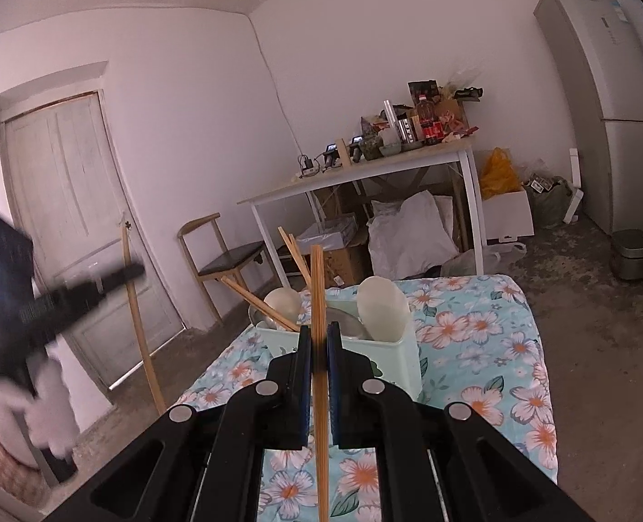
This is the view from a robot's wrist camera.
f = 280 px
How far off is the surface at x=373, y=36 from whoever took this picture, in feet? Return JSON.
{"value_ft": 5.7}
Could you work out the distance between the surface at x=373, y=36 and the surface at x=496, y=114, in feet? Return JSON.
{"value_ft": 3.8}
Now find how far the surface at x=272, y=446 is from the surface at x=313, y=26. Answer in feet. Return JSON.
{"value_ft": 9.5}
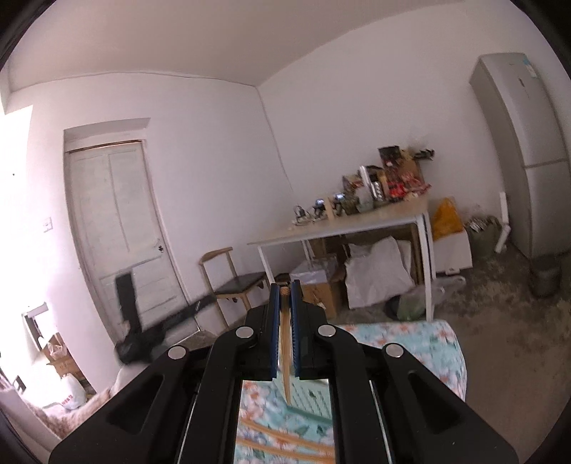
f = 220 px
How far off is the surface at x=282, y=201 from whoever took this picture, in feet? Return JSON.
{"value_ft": 8.9}
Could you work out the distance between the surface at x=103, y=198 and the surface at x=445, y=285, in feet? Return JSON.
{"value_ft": 8.6}
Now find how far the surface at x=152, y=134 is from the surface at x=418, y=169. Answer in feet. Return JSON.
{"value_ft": 8.1}
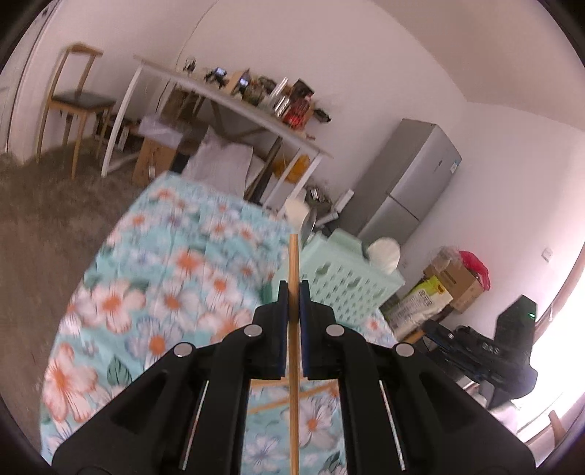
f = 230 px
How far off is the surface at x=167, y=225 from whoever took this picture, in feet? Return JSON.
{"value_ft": 1.0}
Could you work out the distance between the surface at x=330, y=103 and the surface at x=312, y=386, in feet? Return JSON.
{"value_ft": 7.8}
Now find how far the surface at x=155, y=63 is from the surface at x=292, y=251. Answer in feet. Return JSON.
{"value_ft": 4.0}
